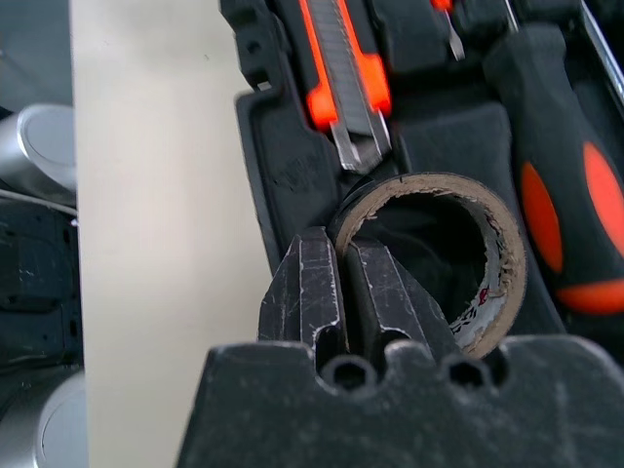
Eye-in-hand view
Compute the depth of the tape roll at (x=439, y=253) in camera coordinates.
107 mm.
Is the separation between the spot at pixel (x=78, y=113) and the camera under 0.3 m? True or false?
True.
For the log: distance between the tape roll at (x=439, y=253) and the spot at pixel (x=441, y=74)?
66 mm.
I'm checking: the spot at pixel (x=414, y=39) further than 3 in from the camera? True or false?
True.
